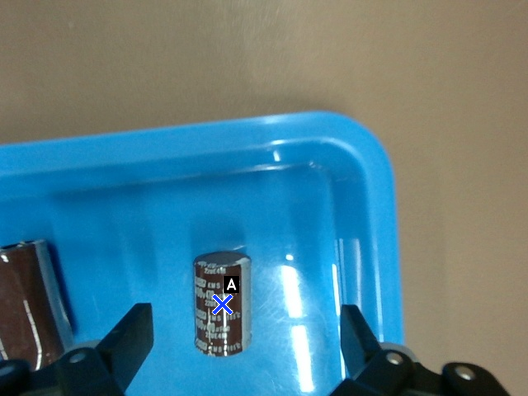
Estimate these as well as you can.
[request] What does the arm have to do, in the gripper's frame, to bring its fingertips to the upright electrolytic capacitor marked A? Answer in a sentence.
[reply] You'd move 0.011 meters to the left, 0.015 meters up and 0.013 meters back.
